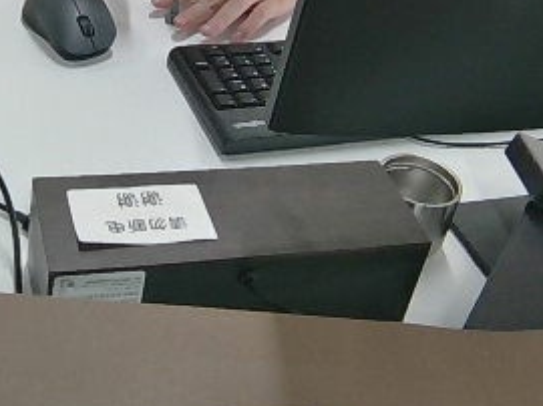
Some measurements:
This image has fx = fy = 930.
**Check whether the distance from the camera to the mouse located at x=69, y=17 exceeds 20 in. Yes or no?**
Yes

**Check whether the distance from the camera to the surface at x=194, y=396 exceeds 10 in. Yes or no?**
Yes

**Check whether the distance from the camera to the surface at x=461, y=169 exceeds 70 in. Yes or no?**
No

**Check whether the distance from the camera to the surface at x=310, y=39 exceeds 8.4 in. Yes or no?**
Yes

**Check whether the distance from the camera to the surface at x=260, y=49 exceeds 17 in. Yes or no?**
Yes

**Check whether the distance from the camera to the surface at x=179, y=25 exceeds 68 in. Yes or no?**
No

